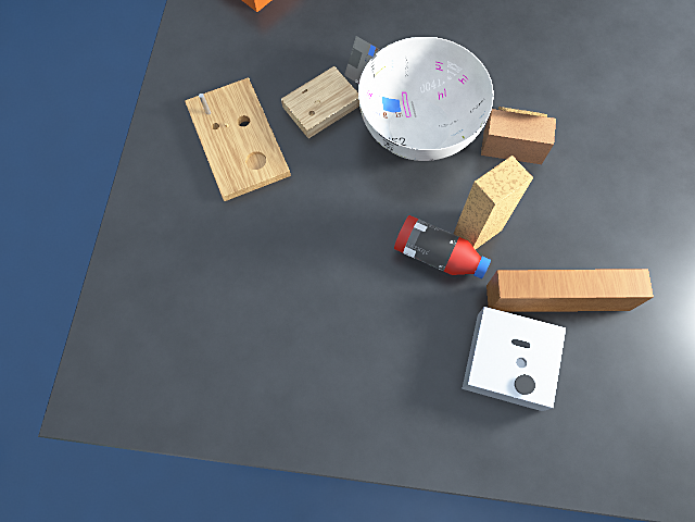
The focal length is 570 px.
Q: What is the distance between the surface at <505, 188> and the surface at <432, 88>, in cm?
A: Roughly 31 cm.
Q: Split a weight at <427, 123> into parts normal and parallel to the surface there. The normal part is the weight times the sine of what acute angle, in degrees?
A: Roughly 90°.
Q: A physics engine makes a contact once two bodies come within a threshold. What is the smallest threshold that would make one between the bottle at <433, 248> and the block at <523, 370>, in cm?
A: Roughly 5 cm.
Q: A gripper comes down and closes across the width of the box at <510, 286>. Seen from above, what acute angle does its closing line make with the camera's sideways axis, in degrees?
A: Roughly 87°.
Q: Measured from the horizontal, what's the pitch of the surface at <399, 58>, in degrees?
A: Roughly 73°.
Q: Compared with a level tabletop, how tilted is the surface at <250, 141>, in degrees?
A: Roughly 0°.
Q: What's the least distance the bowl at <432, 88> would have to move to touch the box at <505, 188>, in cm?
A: Roughly 8 cm.
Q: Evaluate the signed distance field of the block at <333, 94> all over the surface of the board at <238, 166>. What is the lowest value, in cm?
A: Roughly 3 cm.
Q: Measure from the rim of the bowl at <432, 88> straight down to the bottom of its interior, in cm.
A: Roughly 9 cm.
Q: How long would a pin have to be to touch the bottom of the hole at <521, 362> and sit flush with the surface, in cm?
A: Roughly 1 cm.
